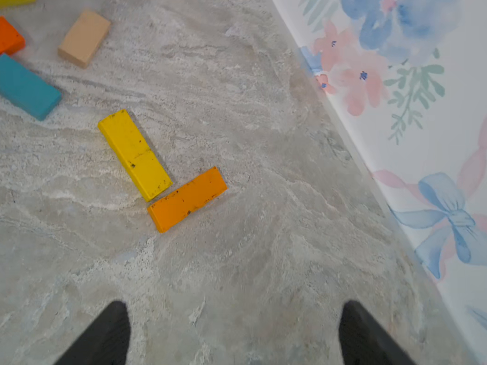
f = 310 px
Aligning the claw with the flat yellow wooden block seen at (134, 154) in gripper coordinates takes 10.6 cm left and 6.4 cm down.
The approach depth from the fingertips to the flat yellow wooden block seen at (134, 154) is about 21.3 cm.
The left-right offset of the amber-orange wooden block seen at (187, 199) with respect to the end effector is 5.5 cm left.
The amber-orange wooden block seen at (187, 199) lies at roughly 32.8 cm from the camera.
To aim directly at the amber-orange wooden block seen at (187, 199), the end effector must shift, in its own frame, down.
